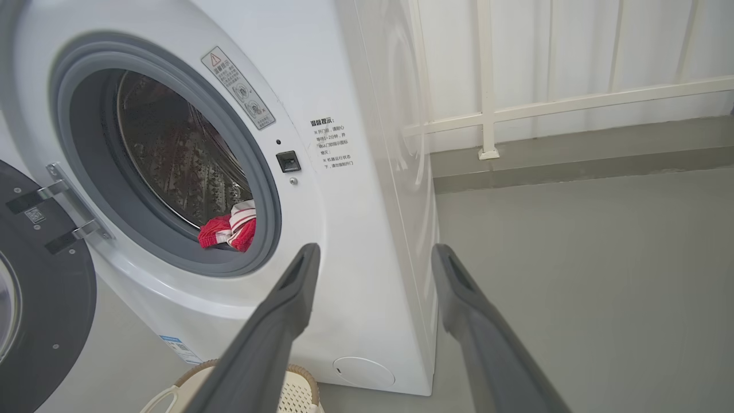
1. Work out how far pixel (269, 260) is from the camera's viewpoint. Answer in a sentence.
Pixel (269, 260) sits about 399mm away.
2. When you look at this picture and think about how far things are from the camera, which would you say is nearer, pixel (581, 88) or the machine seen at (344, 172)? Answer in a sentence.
That would be the machine seen at (344, 172).
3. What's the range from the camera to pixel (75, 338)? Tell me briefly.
425mm.
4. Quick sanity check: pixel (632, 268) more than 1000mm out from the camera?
No
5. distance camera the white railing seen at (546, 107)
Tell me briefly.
903mm or so.
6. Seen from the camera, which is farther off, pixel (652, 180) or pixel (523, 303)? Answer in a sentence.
Pixel (652, 180) is the farther one.
